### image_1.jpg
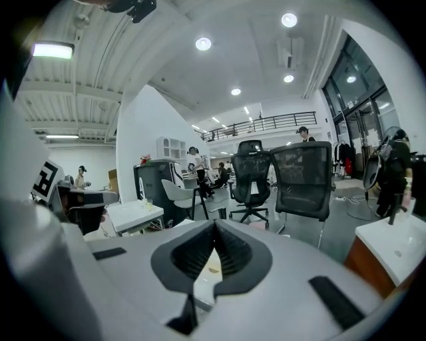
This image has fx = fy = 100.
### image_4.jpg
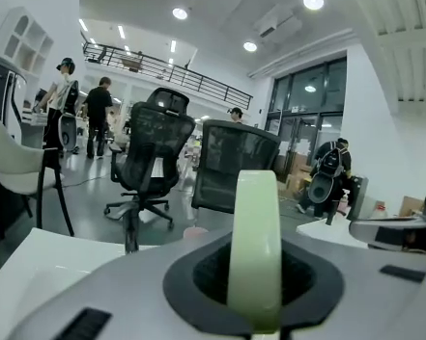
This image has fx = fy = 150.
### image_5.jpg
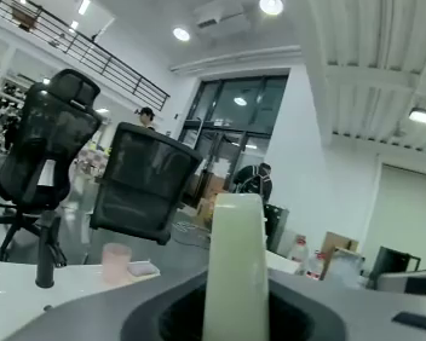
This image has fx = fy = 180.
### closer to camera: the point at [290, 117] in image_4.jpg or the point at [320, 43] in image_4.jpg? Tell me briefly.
Looks like the point at [320, 43] in image_4.jpg.

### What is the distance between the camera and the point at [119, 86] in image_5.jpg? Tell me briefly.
Estimated at 543 cm.

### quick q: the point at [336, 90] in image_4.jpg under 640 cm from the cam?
Yep

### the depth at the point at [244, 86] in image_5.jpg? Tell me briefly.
Roughly 565 cm.

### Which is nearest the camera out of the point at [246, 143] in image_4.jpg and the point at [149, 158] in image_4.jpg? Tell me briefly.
The point at [246, 143] in image_4.jpg, I think.

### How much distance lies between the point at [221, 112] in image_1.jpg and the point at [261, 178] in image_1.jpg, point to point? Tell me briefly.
About 696 cm apart.

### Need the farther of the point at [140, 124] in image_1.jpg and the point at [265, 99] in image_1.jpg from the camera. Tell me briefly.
the point at [265, 99] in image_1.jpg

